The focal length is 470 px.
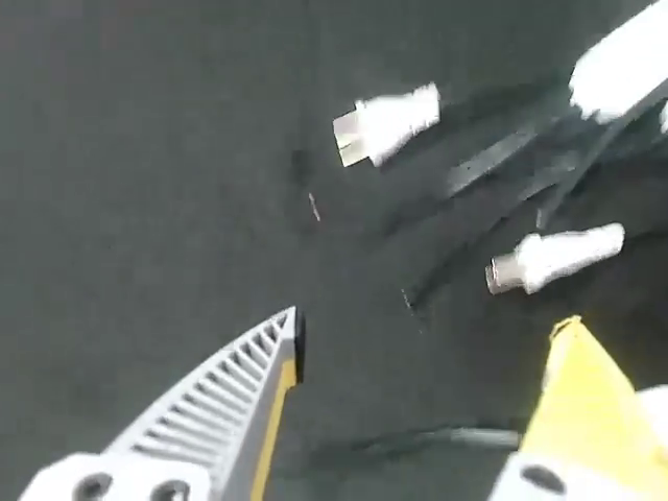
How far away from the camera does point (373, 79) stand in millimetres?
289

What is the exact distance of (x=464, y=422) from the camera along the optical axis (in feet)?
0.691

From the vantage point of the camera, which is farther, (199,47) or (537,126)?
(199,47)

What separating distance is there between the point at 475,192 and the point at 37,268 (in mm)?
303

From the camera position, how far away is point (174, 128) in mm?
346

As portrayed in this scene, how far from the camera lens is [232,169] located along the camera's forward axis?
312 millimetres

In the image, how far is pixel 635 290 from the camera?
204mm

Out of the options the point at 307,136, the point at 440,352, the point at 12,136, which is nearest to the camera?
the point at 440,352

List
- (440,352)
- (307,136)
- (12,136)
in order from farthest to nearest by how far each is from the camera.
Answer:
1. (12,136)
2. (307,136)
3. (440,352)

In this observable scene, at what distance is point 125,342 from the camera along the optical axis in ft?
0.967

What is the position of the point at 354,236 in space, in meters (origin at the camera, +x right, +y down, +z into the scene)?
(0.011, -0.009, 0.260)

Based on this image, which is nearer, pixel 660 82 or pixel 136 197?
pixel 660 82

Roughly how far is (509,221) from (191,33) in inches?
11.35

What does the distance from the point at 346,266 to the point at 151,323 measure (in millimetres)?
131

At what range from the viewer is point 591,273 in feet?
0.695

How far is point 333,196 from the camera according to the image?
0.276 m

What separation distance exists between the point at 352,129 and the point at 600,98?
13.0cm

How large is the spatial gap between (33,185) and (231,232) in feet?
0.636

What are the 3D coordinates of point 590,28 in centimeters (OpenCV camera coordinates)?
(13.5, -11.8, 24.9)

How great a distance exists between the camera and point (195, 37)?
368 mm

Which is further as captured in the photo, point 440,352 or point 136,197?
point 136,197

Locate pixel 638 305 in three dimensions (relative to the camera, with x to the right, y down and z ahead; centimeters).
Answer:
(13.0, 2.2, 20.2)

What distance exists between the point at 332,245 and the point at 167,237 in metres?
0.119
